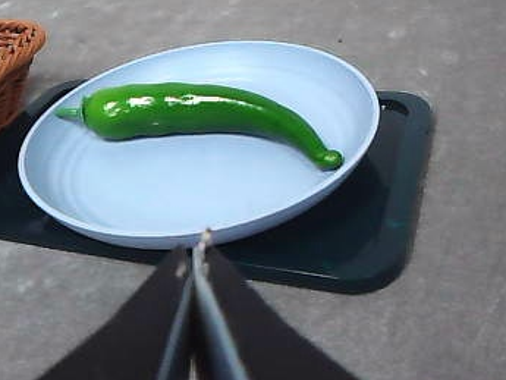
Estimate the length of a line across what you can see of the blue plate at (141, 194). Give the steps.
Real size ≈ 18.9 cm
Edges: (18, 166), (378, 124)
Apparent size = sqrt((378 - 18)^2 + (166 - 124)^2) = 362 px
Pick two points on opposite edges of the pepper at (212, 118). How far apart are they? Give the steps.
Real size ≈ 14.0 cm
Edges: (82, 101), (315, 133)
Apparent size = sqrt((315 - 82)^2 + (133 - 101)^2) = 235 px
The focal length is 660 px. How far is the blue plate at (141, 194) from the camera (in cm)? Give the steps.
Depth = focal length * real size / apparent size = 660 * 18.9 / 362 = 34.5 cm
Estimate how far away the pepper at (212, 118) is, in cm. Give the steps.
Depth = focal length * real size / apparent size = 660 * 14.0 / 235 = 39.3 cm
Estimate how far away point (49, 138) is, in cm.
38.6
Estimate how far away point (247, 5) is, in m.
0.58
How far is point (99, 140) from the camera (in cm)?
40.3
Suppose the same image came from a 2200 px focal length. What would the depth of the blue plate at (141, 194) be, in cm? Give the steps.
Depth = focal length * real size / apparent size = 2200 * 18.9 / 362 = 114.9 cm
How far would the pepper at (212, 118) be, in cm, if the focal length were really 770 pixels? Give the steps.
Depth = focal length * real size / apparent size = 770 * 14.0 / 235 = 45.9 cm
